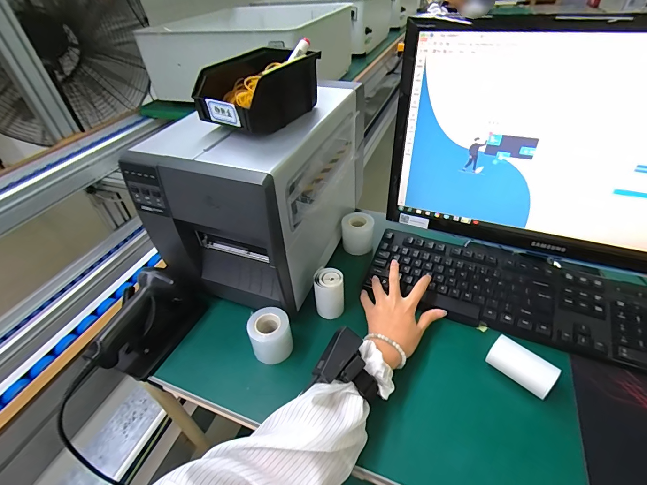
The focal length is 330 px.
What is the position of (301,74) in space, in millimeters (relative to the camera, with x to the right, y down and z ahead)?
(-31, -240, 472)

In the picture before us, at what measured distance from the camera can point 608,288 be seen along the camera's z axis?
50.8 centimetres

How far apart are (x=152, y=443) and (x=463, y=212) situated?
0.783 meters

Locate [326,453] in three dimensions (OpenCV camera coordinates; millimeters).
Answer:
(3, 231, 362)

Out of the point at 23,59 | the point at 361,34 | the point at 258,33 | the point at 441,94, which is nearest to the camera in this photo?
the point at 441,94

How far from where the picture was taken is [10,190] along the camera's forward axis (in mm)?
776

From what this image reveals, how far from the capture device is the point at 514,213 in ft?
1.676

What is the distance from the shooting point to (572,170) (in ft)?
1.476

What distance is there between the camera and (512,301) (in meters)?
0.515

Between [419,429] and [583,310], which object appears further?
[583,310]

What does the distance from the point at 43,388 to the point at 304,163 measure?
44.4 cm

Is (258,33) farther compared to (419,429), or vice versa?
(258,33)

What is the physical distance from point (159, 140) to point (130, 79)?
1489 millimetres

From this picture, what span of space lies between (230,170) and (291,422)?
297 millimetres

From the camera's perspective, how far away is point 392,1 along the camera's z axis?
1.912m

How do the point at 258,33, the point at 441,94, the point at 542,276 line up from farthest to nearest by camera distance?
the point at 258,33
the point at 542,276
the point at 441,94

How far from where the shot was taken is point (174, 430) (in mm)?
725

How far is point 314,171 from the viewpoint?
0.487 metres

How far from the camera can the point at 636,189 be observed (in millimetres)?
427

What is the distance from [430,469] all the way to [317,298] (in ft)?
0.875

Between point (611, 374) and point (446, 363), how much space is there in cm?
21.3

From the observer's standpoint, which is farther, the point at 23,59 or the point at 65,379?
the point at 23,59

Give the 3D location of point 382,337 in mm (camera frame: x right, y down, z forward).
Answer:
(82, 131, 458)
